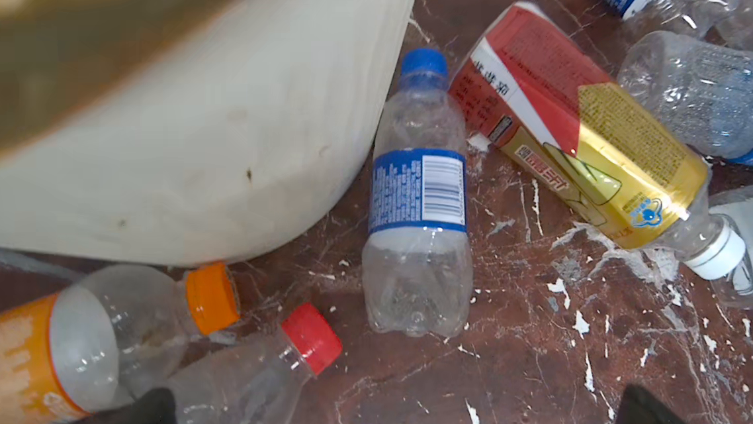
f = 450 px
- Would you say the blue-capped bottle at (415, 260) is wider than 3 cm? Return a boolean.
- True
- How far does the blue-capped bottle at (415, 260) lie from the point of view of this shot? No need to be exact. Tell me briefly.
- From where the picture was taken, the blue-capped bottle at (415, 260) is about 22 cm away.
- Figure out the length of the blue-capped bottle at (415, 260). No need to be exact. Tell me briefly.
- Along its longest axis, the blue-capped bottle at (415, 260) measures 16 cm.
- Let me know the depth of the orange cap at (208, 285). No need to be exact. Tell me briefly.
- Relative to the camera, the orange cap at (208, 285) sits at a depth of 22 cm.
